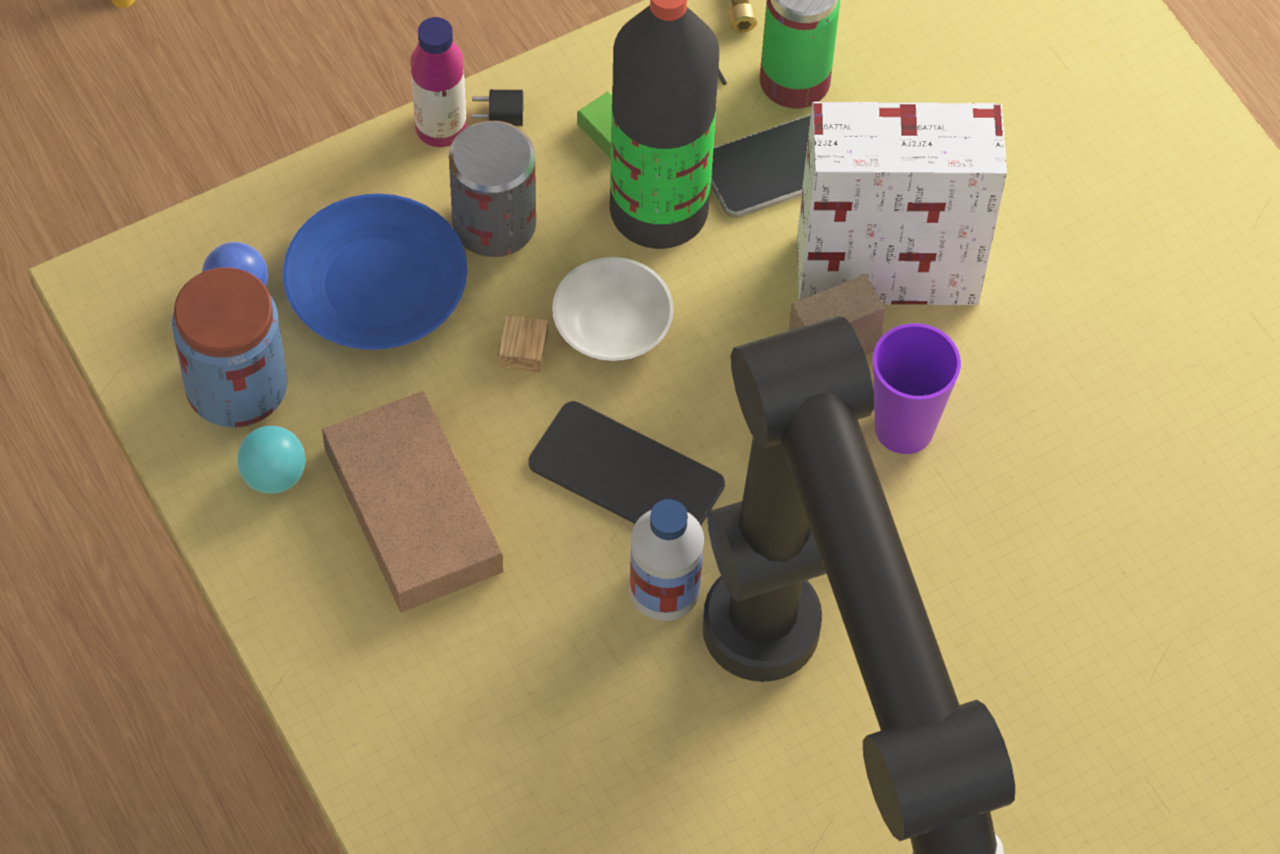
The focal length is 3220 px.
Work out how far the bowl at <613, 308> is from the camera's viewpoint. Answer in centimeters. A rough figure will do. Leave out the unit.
280
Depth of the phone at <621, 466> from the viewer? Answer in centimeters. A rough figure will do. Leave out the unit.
271
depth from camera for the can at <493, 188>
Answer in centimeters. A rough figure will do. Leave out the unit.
273
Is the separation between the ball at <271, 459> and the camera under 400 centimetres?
yes
